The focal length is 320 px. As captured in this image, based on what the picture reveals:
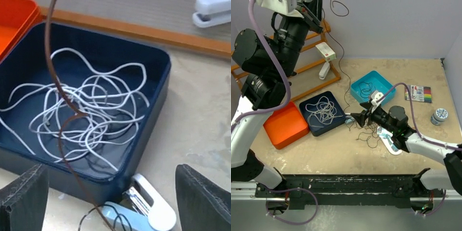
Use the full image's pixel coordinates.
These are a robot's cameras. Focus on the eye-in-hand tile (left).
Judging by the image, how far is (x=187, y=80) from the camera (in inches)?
16.56

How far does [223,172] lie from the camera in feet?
1.098

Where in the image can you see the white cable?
[92,132]

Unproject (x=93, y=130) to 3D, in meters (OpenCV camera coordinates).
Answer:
(-0.025, 0.018, 0.362)

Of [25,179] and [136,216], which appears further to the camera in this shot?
[136,216]

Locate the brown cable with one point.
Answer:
[47,46]

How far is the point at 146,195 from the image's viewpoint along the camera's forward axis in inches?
11.63

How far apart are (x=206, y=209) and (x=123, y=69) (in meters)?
0.334

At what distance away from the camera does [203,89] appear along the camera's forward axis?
41.0 centimetres

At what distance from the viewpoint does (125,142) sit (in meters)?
0.349

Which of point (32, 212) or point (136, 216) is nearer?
point (32, 212)

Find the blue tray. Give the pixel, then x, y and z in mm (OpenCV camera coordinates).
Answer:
[19,79], at (-122, -45, 402)

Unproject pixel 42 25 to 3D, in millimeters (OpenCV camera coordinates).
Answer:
(-94, -114, 412)

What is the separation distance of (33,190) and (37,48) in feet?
1.095

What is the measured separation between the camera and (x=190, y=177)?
0.397 ft

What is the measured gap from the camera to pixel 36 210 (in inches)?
4.81

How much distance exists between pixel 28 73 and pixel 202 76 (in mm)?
230

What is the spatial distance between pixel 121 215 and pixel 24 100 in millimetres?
202

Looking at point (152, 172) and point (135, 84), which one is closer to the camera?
point (152, 172)

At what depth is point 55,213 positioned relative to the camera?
12.28 inches
